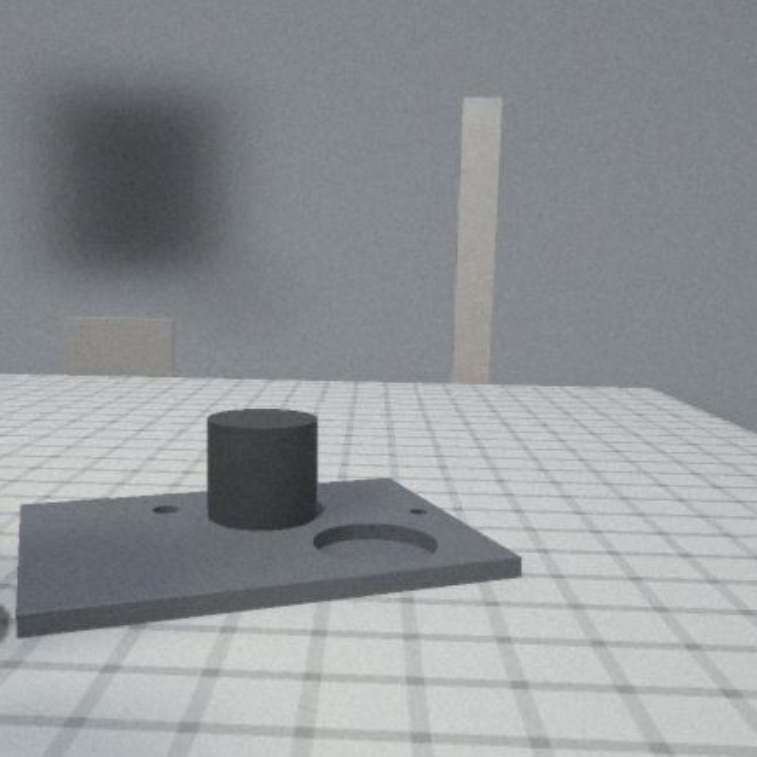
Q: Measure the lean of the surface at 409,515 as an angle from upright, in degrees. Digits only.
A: 88
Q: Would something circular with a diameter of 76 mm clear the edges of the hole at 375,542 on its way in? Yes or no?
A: No
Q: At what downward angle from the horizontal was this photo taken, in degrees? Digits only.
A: 7
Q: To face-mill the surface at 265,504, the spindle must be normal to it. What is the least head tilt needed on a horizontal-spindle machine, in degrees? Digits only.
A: 0
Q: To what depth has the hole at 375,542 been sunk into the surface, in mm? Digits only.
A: 7
